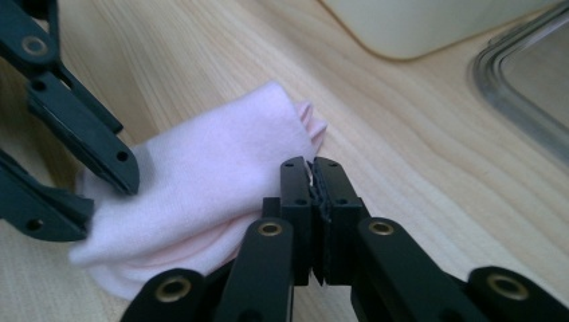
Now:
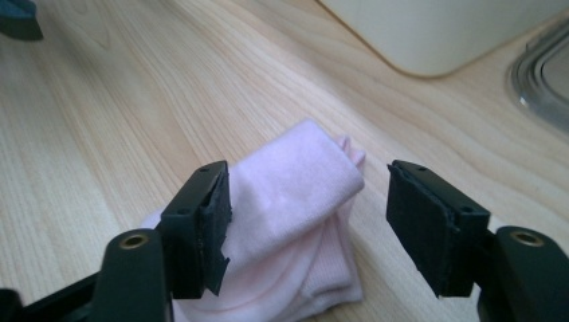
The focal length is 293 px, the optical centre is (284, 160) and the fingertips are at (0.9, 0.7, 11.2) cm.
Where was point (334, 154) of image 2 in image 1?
[292, 122]
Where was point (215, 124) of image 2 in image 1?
[173, 80]
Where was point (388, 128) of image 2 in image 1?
[352, 103]
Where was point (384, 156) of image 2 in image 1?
[345, 128]
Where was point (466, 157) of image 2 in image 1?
[424, 138]
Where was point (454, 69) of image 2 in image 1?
[420, 54]
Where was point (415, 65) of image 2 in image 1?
[384, 44]
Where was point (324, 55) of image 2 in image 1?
[295, 27]
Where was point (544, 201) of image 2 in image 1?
[490, 184]
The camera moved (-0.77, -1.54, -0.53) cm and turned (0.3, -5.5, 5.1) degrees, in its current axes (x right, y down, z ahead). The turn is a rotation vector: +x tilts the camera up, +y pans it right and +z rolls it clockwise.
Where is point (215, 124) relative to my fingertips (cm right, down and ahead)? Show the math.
Same point in image 1: (173, 80)
Lens distortion: small
Corrected for the turn = (173, 80) rotated by (-0.3, 5.5, -5.1) degrees = (198, 93)
Parallax in y = 93 − 124 = -31 px
Pixels from centre = 93 − 160 = -67 px
Depth = (focal length × move down − pixels from centre × move ahead) / parallax = (293 × (-1.54) − (-67) × (-0.53)) / (-31) = (-451.22 − 35.51) / (-31) = -486.73 / (-31) = 15.7 cm
Right of the camera = (x − centre x) × depth / focal length = (215 − 284) × 15.7 / 293 = -3.7 cm
Down from the camera = (y − centre y) × depth / focal length = (124 − 160) × 15.7 / 293 = -1.9 cm
From the fingertips = (right, down, depth) − fingertips = (-3.7, -1.9, 15.7) − (0.9, 0.7, 11.2) = (-4.6, -2.6, 4.5) cm
Between the fingers? no
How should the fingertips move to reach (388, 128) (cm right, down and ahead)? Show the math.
Same point in image 1: (352, 103)
Lens distortion: small
Corrected for the turn = (352, 103) rotated by (-0.3, 5.5, -5.1) degrees = (377, 96)
Parallax in y = 96 − 128 = -32 px
Pixels from centre = 96 − 160 = -64 px
Depth = (focal length × move down − pixels from centre × move ahead) / parallax = (293 × (-1.54) − (-64) × (-0.53)) / (-32) = (-451.22 − 33.92) / (-32) = -485.14 / (-32) = 15.2 cm
Right of the camera = (x − centre x) × depth / focal length = (388 − 284) × 15.2 / 293 = 5.4 cm
Down from the camera = (y − centre y) × depth / focal length = (128 − 160) × 15.2 / 293 = -1.7 cm
From the fingertips = (right, down, depth) − fingertips = (5.4, -1.7, 15.2) − (0.9, 0.7, 11.2) = (4.5, -2.4, 4.0) cm
Between the fingers? no
